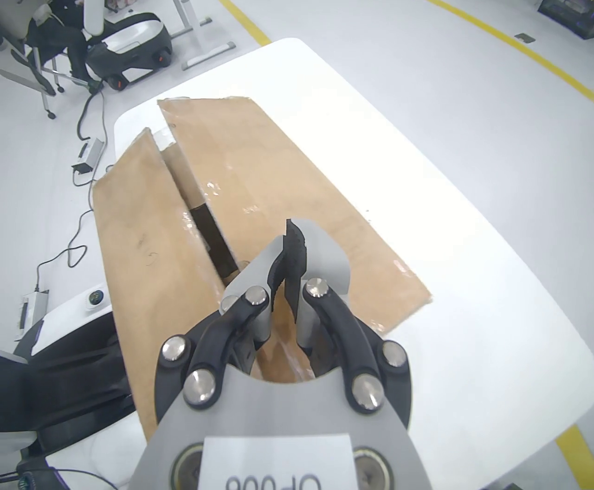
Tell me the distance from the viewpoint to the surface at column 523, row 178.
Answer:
About 0.932 meters from the camera.
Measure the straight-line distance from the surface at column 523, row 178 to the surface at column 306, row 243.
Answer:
Somewhere around 1.407 meters.
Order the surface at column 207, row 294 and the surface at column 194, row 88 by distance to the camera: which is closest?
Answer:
The closer one is the surface at column 207, row 294.
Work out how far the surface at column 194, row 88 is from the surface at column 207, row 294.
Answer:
About 0.661 meters, straight-line.
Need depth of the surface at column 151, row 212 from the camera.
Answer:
I'd say 0.222 meters.
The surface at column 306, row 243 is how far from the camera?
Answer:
Close to 0.100 meters.
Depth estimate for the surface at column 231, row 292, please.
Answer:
Depth: 0.090 meters.
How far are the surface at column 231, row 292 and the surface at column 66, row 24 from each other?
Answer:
roughly 2.692 meters
